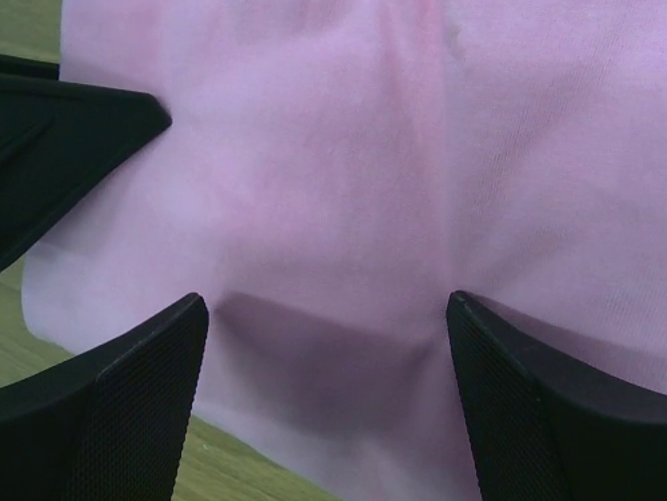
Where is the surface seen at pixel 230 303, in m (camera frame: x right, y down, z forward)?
(-0.034, 0.018, 0.175)

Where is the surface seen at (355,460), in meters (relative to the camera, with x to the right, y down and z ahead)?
(0.007, 0.067, 0.168)

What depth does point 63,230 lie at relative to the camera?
0.672ft

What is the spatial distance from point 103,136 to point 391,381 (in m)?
0.12

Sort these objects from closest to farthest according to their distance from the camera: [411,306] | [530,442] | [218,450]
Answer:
1. [530,442]
2. [411,306]
3. [218,450]

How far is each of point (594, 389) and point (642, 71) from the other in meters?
0.09

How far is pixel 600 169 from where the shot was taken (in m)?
0.13

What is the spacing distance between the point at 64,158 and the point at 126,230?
0.03m

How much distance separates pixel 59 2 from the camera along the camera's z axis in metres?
0.23

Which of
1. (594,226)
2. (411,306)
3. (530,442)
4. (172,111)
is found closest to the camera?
(530,442)

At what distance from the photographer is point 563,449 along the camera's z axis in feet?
0.24

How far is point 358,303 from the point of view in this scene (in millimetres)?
159

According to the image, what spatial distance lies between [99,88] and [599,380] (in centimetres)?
16.0

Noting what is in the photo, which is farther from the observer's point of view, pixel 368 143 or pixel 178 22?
pixel 178 22

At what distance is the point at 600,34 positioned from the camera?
0.410ft

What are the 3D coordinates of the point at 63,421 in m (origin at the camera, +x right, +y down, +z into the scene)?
(-0.040, 0.025, 0.078)

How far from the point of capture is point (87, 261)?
0.20 metres

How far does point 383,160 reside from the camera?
0.492 feet

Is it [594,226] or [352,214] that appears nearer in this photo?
[594,226]

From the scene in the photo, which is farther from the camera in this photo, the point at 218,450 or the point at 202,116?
the point at 218,450

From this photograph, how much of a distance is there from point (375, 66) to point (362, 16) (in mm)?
15

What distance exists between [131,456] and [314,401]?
7.7cm

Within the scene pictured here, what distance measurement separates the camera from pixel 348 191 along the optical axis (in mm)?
155
